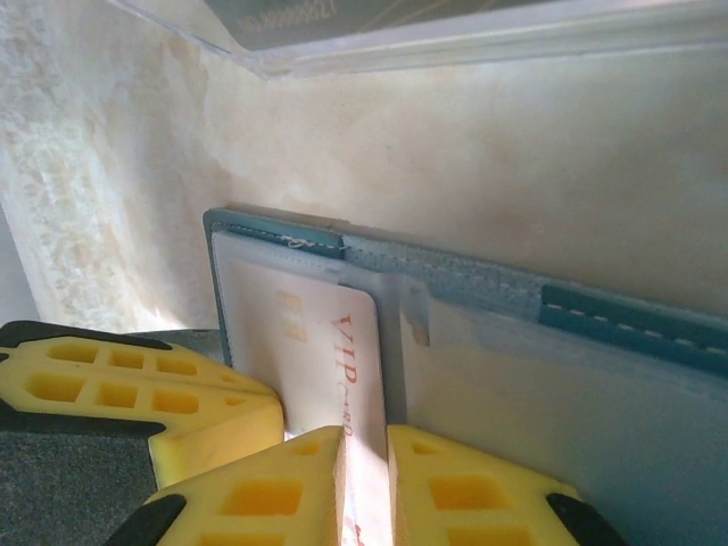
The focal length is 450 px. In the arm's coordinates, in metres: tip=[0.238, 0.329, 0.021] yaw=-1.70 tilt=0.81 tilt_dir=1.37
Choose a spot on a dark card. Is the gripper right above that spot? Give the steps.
Dark card: pixel (307, 17)
Going straight down, the gripper lands at: (372, 442)
Offset right in the picture ≈ -0.018 m
Offset up in the picture ≈ 0.080 m
Picture right, in the arm's axes = (cos(yaw), sin(yaw)) = (cos(-1.70), sin(-1.70)) = (-0.129, -0.992)
Picture up, in the arm's axes = (-sin(yaw), cos(yaw)) = (0.992, -0.129)
Move = offset right × picture right + offset up × picture up = -0.018 × (-0.129, -0.992) + 0.080 × (0.992, -0.129) = (0.082, 0.008) m
Goal = tip + move = (0.238, 0.329) + (0.082, 0.008) = (0.320, 0.337) m
Length of the move = √(0.082² + 0.008²) = 0.082 m
Lined up (within 0.02 m)? 0.082 ≥ 0.02, so no
